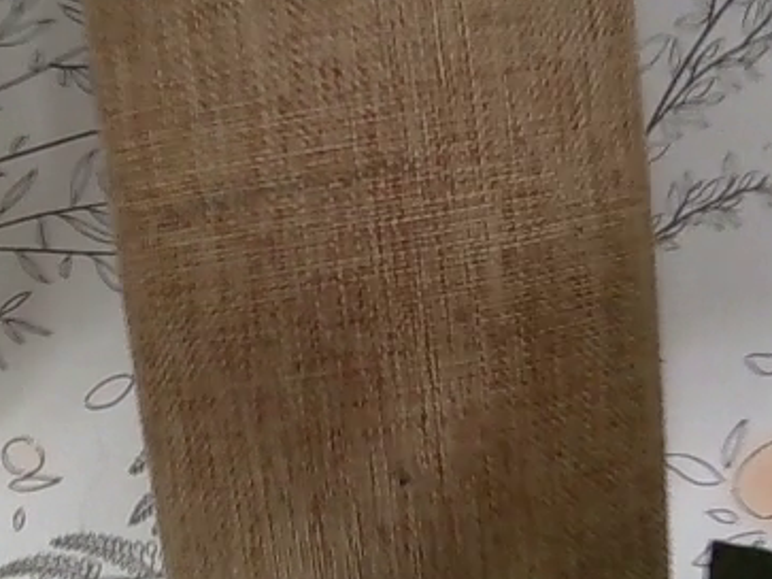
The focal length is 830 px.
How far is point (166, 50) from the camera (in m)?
0.084
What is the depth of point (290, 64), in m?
0.083
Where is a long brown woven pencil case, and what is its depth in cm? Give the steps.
Location: (381, 307)
Edges: (127, 305), (654, 261)
Apparent size = √((654 - 127)² + (305 - 261)²) = 529 px
True size ≈ 5.6 cm
Depth = focal length · true size / apparent size = 830 · 5.6 / 529 = 8.8 cm
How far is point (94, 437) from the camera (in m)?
0.123
